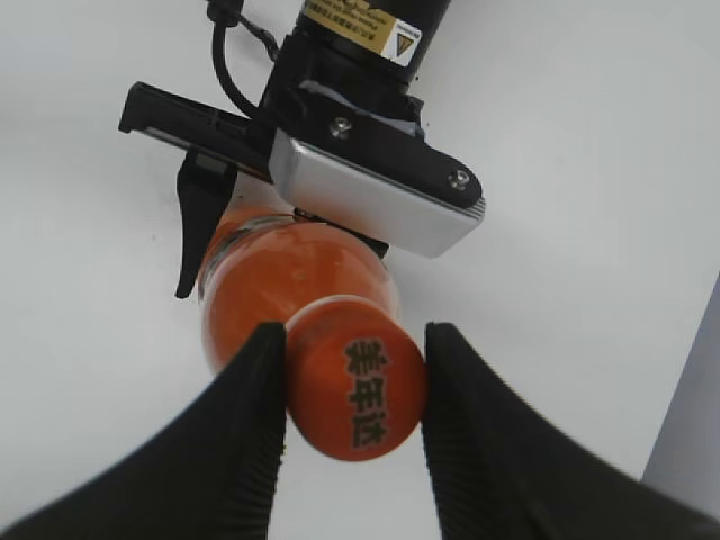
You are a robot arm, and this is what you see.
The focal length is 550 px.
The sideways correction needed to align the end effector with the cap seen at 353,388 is 0.1 centimeters to the left.
